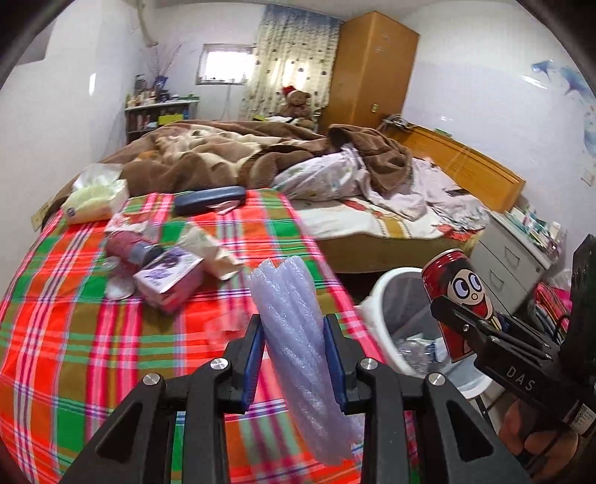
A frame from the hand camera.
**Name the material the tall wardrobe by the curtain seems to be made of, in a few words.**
Wood, by the look of it

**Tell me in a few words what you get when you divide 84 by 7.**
You get 12

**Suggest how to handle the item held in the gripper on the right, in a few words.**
Grip it gently to avoid denting

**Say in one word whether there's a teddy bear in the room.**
Yes

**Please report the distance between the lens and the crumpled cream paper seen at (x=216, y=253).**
24.7 centimetres.

